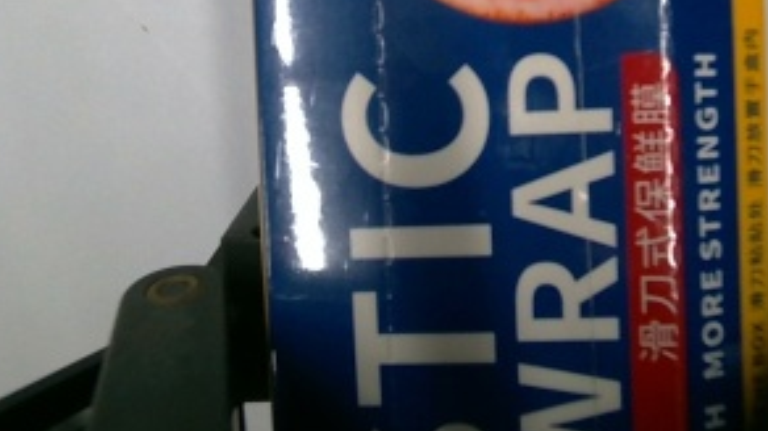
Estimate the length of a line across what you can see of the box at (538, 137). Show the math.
Actual span ≈ 6.0 cm
Edge pixels: (261, 147), (766, 130)
Span in pixels = √((766 − 261)² + (147 − 130)²) = 505 px
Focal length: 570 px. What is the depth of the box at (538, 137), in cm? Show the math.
Depth = focal length × actual span / span in pixels = 570 × 6.0 / 505 = 6.8 cm
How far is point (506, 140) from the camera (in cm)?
6.8
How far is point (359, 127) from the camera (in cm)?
6.8
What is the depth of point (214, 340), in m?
0.06
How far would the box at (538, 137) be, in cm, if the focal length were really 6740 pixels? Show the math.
Depth = focal length × actual span / span in pixels = 6740 × 6.0 / 505 = 80.1 cm
